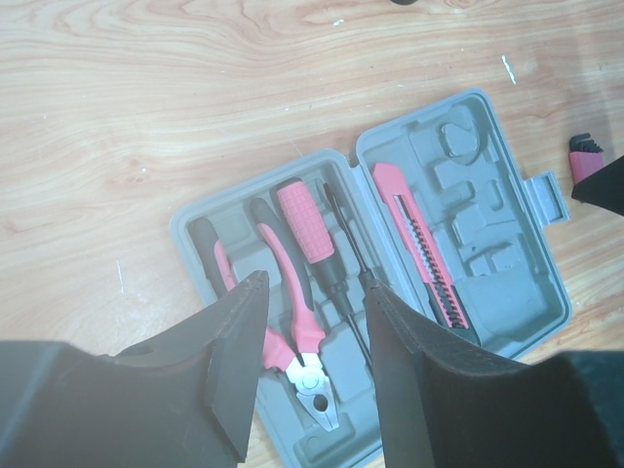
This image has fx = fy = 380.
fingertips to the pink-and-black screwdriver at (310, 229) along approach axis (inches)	3
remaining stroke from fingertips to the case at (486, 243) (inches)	4
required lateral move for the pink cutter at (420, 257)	right
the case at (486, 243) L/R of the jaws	right
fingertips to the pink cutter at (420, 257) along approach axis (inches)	3
